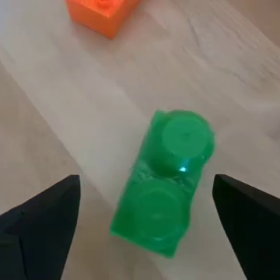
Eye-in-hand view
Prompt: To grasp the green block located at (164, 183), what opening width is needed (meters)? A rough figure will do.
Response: 0.03 m.

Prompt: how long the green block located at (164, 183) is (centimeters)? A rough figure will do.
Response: 6 cm.

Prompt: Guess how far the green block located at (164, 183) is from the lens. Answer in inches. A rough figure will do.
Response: 4 in.

